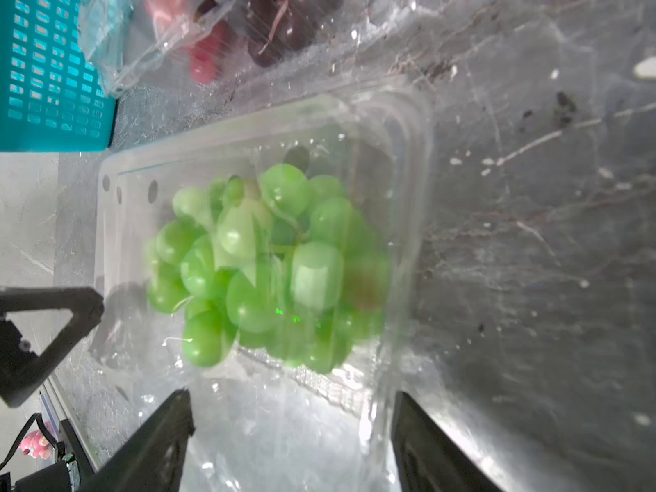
Q1. how much behind point (581, 163) is point (83, 461)
Measure in cm.
A1. 23.9

Q2. What's the range from the camera to point (474, 146) in cm?
A2. 11.1

Q3. How far is point (429, 122) located from point (97, 201) in cm?
A3. 40.8

Q4. closer to camera: point (97, 201) or point (447, 46)?
A4. point (447, 46)

Q5. How far does point (461, 353) lie from the point of view of this shot in cm?
A5. 11.3

Q6. Point (461, 353) from point (83, 461), distance in cm?
A6. 50.3

Q7. Depth of point (429, 122) from the viewer in cm?
A7. 12.0

